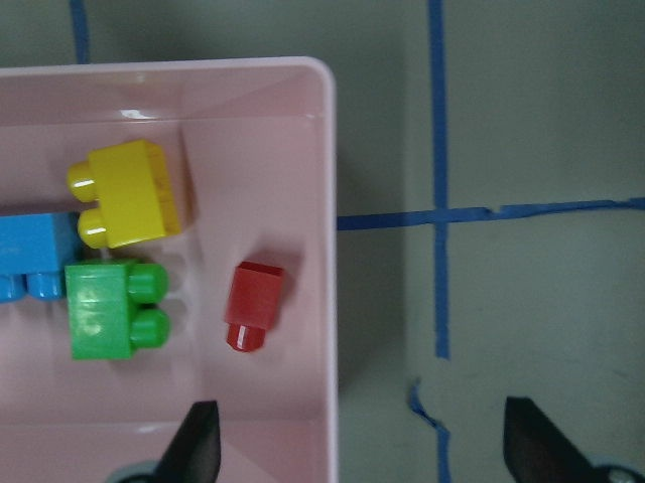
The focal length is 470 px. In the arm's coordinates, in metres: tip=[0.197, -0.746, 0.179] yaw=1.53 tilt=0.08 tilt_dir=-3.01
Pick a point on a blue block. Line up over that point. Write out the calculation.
Blue block: at (38, 244)
Going straight down, the gripper lands at: (345, 313)
Offset right in the image ≈ -0.195 m
Offset up in the image ≈ 0.056 m
Image right, in the arm's axes = (cos(yaw), sin(yaw)) = (cos(1.53), sin(1.53)) = (0.041, 0.999)
Image up, in the arm's axes = (-sin(yaw), cos(yaw)) = (-0.999, 0.041)
Move = offset right × image right + offset up × image up = -0.195 × (0.041, 0.999) + 0.056 × (-0.999, 0.041) = (-0.064, -0.193) m
New position = tip + move = (0.197, -0.746) + (-0.064, -0.193) = (0.133, -0.939) m
Length of the move = √((-0.064)² + (-0.193)²) = 0.203 m
Lined up already (within 0.02 m)? 0.203 ≥ 0.02, so no
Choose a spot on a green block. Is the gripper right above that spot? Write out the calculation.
Green block: at (113, 324)
Going straight down, the gripper lands at: (345, 313)
Offset right in the image ≈ -0.151 m
Offset up in the image ≈ 0.002 m
Image right, in the arm's axes = (cos(yaw), sin(yaw)) = (cos(1.53), sin(1.53)) = (0.041, 0.999)
Image up, in the arm's axes = (-sin(yaw), cos(yaw)) = (-0.999, 0.041)
Move = offset right × image right + offset up × image up = -0.151 × (0.041, 0.999) + 0.002 × (-0.999, 0.041) = (-0.008, -0.151) m
New position = tip + move = (0.197, -0.746) + (-0.008, -0.151) = (0.189, -0.897) m
Length of the move = √((-0.008)² + (-0.151)²) = 0.151 m
Lined up (within 0.02 m)? 0.151 ≥ 0.02, so no
